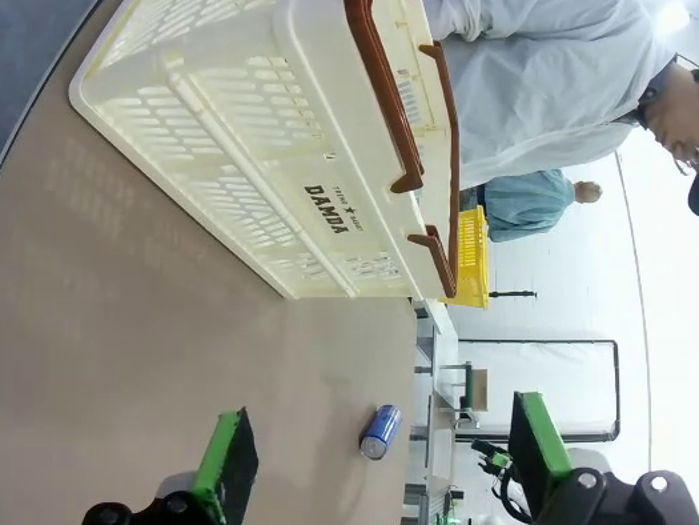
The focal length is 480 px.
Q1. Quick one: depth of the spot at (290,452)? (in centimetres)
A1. 58

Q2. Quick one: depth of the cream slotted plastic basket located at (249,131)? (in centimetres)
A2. 30

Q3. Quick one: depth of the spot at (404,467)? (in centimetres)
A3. 116

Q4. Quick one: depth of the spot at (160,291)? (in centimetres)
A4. 37

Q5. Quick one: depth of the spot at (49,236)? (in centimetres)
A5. 27

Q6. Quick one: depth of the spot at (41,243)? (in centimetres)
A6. 26

